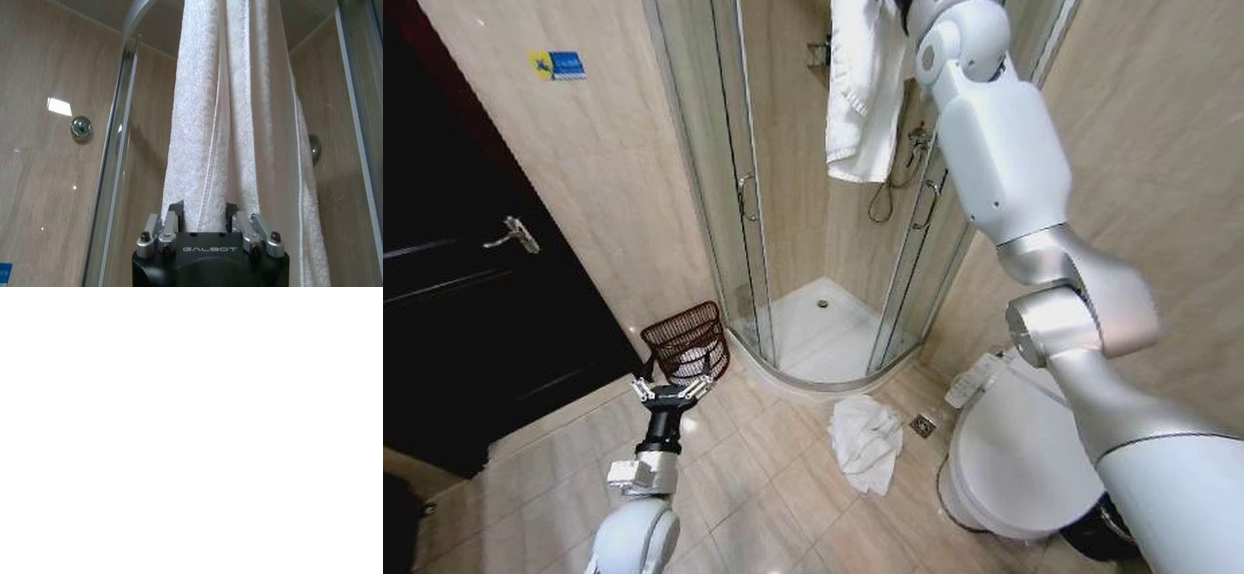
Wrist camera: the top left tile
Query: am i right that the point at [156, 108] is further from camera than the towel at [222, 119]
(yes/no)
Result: Yes.
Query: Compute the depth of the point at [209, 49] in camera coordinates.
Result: 20.9 cm.
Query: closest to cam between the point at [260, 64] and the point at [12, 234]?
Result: The point at [260, 64].
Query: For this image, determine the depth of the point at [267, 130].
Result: 23.3 cm.
